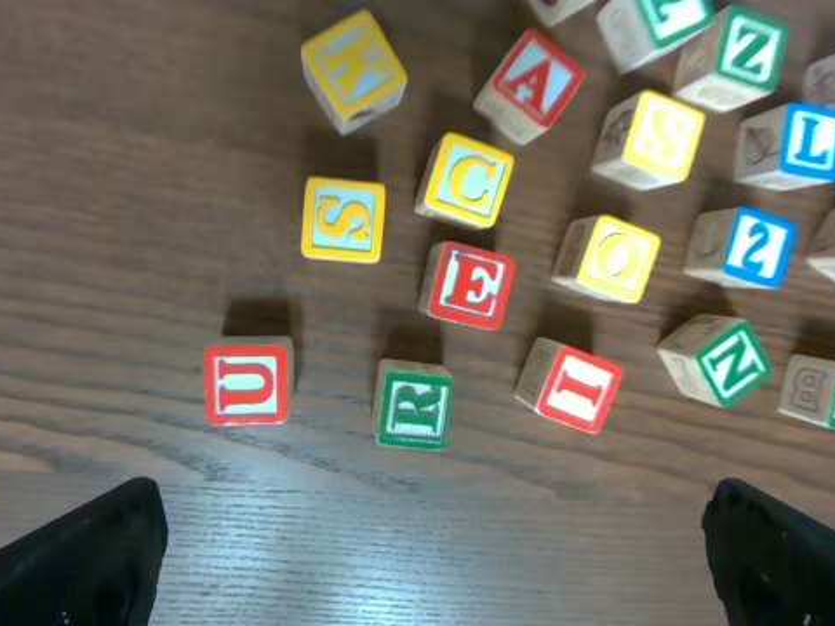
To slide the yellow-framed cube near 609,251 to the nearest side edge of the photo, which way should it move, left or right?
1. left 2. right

2

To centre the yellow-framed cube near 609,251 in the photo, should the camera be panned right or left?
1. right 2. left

1

